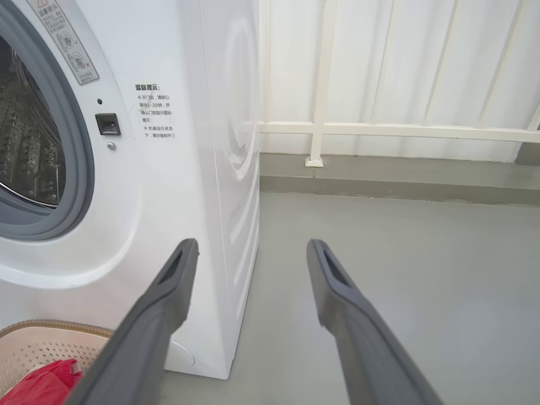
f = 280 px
Q: the depth at the white railing at (423, 133) (m)?
A: 1.153 meters or so.
Q: Between the basket at (24, 343) and the point at (59, 84), which is at greater depth?
A: The basket at (24, 343) is further away.
Q: ok so the point at (418, 192) and the point at (352, 318), which one is further away from the camera in this shot
A: The point at (418, 192), I'd say.
